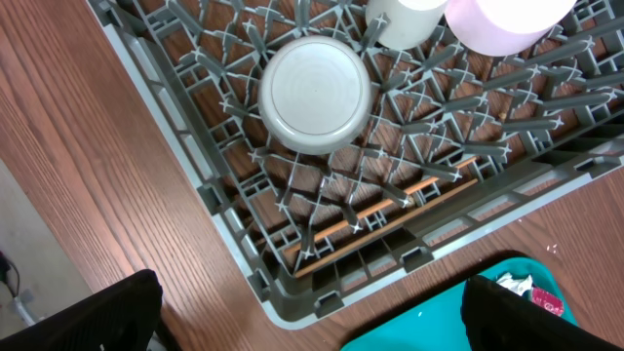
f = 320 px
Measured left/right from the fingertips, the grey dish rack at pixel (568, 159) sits 26.6 centimetres right.
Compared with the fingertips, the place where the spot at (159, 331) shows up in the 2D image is lower.
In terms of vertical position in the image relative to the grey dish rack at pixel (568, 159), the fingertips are further down.
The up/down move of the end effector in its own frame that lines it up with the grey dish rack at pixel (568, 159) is 5.6 centimetres down.
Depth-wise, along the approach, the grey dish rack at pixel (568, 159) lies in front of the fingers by 23.1 centimetres.
